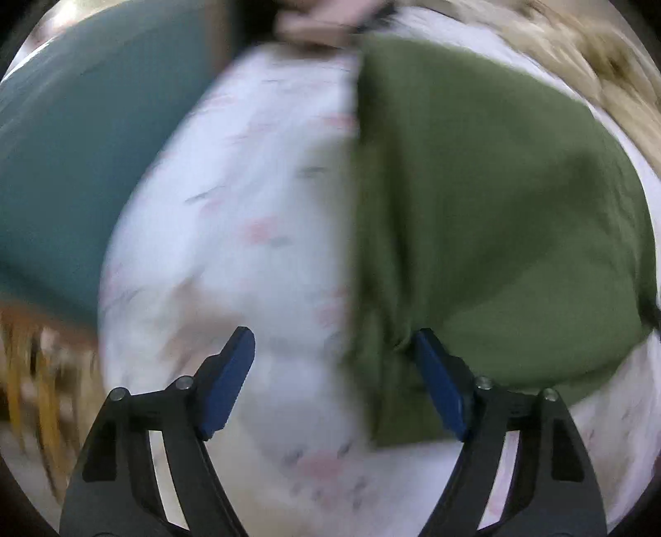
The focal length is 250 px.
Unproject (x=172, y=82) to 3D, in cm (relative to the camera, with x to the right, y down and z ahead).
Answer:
(-18.0, -20.7, 18.7)

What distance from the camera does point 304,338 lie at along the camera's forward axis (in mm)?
133

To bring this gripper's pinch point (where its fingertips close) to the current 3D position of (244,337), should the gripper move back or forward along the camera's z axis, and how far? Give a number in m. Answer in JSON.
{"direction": "back", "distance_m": 0.025}

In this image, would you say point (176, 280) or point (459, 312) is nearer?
point (459, 312)

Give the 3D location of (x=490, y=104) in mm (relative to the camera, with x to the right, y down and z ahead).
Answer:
(69, -71, 78)

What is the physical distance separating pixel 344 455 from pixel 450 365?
0.078m

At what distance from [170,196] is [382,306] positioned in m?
0.169

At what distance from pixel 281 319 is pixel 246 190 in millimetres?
93

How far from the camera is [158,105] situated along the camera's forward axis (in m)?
0.175

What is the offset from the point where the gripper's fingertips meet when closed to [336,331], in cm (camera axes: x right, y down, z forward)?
(0.3, 0.0, 0.2)

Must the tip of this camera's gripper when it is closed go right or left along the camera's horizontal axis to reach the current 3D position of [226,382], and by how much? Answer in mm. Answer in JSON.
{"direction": "left", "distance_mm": 38}

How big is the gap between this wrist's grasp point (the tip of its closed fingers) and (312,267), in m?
0.039

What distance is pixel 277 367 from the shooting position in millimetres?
128

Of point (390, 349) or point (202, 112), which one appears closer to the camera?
point (390, 349)

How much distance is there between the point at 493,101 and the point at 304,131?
0.150 meters

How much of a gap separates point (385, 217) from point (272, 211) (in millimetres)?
82

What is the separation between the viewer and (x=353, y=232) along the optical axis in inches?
5.95

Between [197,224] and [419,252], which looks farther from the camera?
[197,224]

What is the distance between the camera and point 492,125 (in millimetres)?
79

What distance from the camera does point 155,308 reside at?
13.8 centimetres

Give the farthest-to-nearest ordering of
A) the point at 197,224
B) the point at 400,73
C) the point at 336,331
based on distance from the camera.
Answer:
the point at 197,224 > the point at 336,331 > the point at 400,73

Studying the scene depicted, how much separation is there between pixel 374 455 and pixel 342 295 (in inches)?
3.56

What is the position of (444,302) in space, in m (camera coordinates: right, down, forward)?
(0.046, 0.015, 0.096)

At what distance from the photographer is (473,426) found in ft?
0.174

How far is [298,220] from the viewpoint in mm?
156

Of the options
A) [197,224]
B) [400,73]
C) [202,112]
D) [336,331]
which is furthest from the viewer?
[202,112]

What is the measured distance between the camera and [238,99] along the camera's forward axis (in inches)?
8.87
